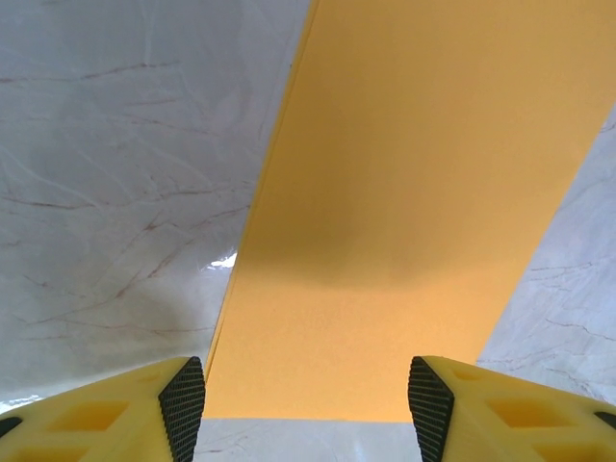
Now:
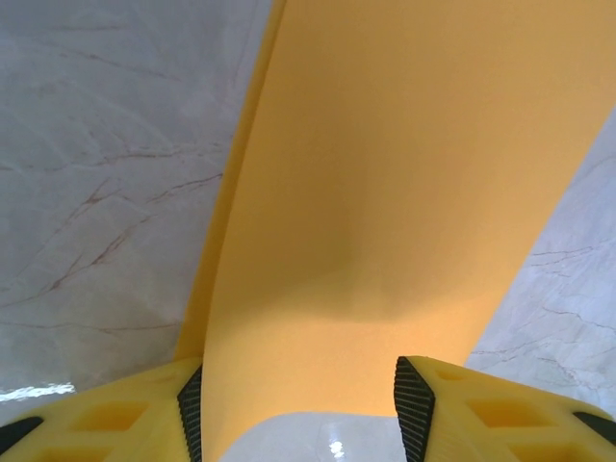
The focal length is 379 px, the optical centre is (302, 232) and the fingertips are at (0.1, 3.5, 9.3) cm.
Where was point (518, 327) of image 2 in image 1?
[522, 338]
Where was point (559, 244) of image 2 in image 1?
[557, 261]
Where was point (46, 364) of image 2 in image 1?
[110, 358]
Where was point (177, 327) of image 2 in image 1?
[212, 330]
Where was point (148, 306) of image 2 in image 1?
[190, 312]
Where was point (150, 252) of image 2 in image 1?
[192, 268]
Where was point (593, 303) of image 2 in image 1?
[599, 316]
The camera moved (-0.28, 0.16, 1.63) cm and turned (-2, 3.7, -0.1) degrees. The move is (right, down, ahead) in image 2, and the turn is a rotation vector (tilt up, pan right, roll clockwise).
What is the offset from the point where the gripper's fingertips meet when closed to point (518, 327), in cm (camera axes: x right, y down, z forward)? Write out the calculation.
Same point in image 1: (522, 338)
Lens distortion: small
With the camera's turn undone = (522, 338) rotated by (2, -3.7, 0.1) degrees = (488, 321)
Disparity in x = 488 - 518 = -30 px
Pixels from centre = 488 - 302 = 186 px
Depth = (focal length * move right - pixels from centre * move ahead) / disparity = (379 * (-0.28) - 186 * 1.63) / (-30) = (-106.12 - 303.18) / (-30) = -409.3 / (-30) = 13.6 cm
Right of the camera = (x - centre x) * depth / focal length = (518 - 302) * 13.6 / 379 = 7.8 cm
Down from the camera = (y - centre y) * depth / focal length = (327 - 232) * 13.6 / 379 = 3.4 cm
From the fingertips = (right, down, depth) - fingertips = (7.8, 3.4, 13.6) - (0.1, 3.5, 9.3) = (7.7, -0.1, 4.3) cm
Between the fingers? no
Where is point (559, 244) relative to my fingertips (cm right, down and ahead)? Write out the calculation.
Same point in image 1: (557, 261)
Lens distortion: small
With the camera's turn undone = (557, 261) rotated by (2, -3.7, 0.1) degrees = (522, 247)
Disparity in x = 522 - 559 = -37 px
Pixels from centre = 522 - 302 = 220 px
Depth = (focal length * move right - pixels from centre * move ahead) / disparity = (379 * (-0.28) - 220 * 1.63) / (-37) = (-106.12 - 358.6) / (-37) = -464.72 / (-37) = 12.6 cm
Right of the camera ~ 8.7 cm
Down from the camera ~ 0.4 cm
From the fingertips = (right, down, depth) - fingertips = (8.7, 0.4, 12.6) - (0.1, 3.5, 9.3) = (8.6, -3.1, 3.3) cm
Between the fingers? no
